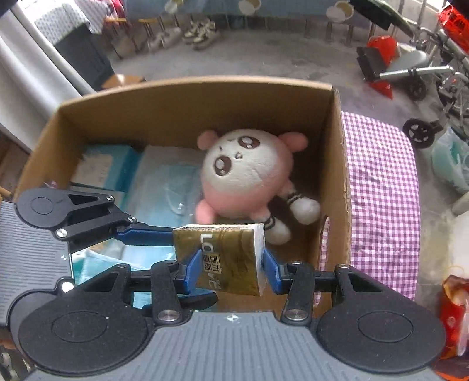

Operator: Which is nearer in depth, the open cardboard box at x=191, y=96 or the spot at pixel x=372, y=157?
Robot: The open cardboard box at x=191, y=96
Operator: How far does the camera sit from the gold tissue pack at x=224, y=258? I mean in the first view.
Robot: 12.6cm
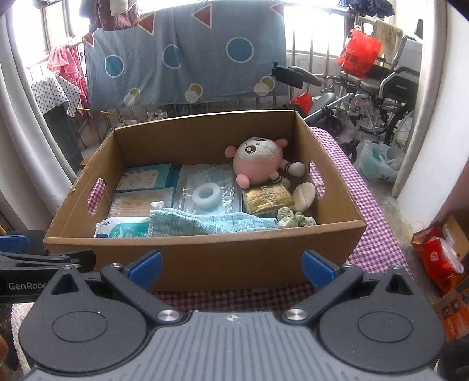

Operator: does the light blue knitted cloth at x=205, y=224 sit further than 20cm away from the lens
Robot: Yep
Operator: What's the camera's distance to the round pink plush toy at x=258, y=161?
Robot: 36.9cm
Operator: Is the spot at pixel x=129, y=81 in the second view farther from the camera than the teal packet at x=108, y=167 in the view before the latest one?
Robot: Yep
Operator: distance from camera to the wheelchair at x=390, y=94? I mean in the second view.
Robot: 83.3cm
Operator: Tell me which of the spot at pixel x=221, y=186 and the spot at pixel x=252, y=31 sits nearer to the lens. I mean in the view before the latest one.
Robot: The spot at pixel x=221, y=186
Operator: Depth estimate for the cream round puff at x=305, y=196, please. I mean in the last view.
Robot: 34.9cm
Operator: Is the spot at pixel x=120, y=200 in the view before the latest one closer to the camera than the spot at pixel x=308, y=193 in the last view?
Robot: Yep
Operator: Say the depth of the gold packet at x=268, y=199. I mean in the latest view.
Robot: 34.8cm
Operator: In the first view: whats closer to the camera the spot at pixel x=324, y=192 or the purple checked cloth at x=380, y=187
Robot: The spot at pixel x=324, y=192
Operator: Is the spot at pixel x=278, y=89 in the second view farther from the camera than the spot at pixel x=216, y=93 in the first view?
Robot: Yep
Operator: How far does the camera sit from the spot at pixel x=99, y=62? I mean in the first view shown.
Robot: 102.2cm
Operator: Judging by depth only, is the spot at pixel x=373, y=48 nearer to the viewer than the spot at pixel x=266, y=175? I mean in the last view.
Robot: Nope
